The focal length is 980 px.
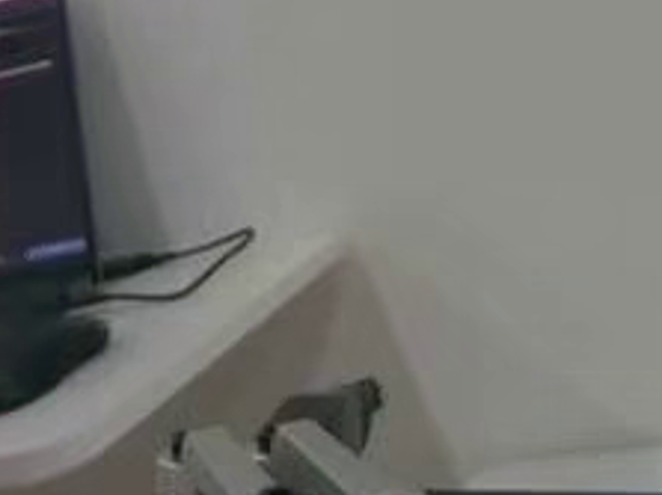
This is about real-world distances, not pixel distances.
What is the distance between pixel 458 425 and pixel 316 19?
34.4 centimetres

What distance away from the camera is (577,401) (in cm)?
75.6

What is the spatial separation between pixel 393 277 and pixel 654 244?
0.211 metres

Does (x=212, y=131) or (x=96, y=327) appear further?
(x=212, y=131)

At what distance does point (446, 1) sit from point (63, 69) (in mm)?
316

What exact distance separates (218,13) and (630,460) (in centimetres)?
47.6

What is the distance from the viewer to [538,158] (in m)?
0.725

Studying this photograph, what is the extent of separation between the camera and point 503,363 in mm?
775

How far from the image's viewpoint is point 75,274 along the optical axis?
2.718 feet

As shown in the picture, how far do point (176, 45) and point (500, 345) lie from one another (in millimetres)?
357

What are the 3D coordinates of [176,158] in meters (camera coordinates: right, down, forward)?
(-0.123, -0.075, 0.851)

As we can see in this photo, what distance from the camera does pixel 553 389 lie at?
2.502ft

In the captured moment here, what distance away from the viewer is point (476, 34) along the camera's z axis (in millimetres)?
724

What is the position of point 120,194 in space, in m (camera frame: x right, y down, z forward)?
(-0.173, -0.047, 0.881)

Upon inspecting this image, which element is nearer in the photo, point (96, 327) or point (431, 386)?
point (96, 327)

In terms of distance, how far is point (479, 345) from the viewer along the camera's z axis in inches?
30.70

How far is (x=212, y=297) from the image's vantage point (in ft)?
2.287

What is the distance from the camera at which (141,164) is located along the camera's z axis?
0.866 m

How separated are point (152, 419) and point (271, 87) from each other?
317 mm

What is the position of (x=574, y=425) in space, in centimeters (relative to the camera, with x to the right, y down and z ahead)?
(19.2, 14.0, 76.2)
